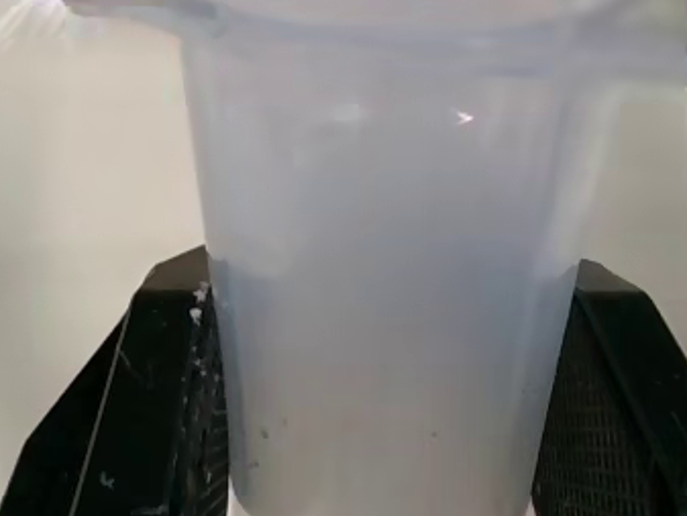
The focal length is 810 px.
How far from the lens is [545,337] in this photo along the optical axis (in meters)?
0.08

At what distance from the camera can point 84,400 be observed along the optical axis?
6.8 centimetres

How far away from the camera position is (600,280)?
79mm

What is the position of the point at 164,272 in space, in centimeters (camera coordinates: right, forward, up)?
(-1.9, 8.2, -0.1)

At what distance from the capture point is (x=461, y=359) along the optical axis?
0.238 feet

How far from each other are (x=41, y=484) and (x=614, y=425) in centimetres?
4.7

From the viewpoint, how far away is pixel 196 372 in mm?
71

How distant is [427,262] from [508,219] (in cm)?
1.9

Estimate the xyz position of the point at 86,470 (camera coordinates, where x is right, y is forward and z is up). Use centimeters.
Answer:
(-2.0, 6.2, -1.6)

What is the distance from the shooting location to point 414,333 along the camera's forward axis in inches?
2.79

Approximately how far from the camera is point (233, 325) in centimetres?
7.9

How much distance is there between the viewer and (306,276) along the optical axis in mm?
72

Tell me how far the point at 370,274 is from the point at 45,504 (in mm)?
32

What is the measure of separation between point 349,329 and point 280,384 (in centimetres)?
1.0

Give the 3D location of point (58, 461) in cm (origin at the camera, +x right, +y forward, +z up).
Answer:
(-2.3, 6.4, -1.6)

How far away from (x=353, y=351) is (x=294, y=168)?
1.8cm

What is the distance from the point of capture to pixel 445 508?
8.1 centimetres
